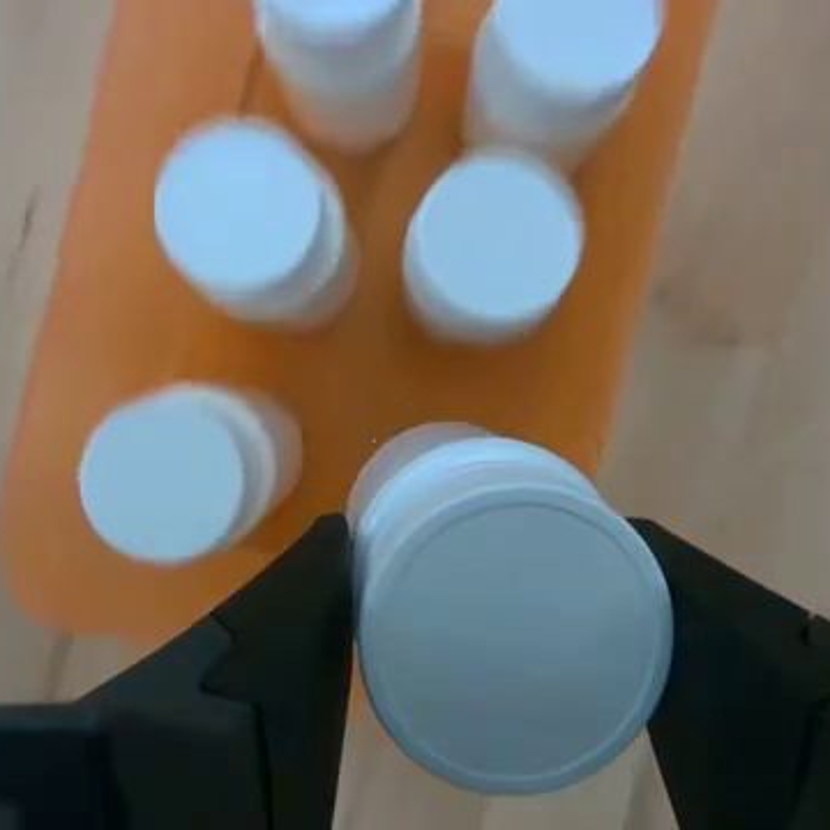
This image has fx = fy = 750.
(1) If x runs from the photo's left edge rightward, is the bottle at (x=337, y=44)'s x minus the round cap at (x=517, y=614)'s x positive? Answer in JSON.
Solution: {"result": "no"}
(2) Which way should the wrist shift in the image, right or left, to go from hovering above the bottle at (x=337, y=44) to hovering above the round cap at (x=517, y=614)? Answer in JSON.
Solution: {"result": "right"}
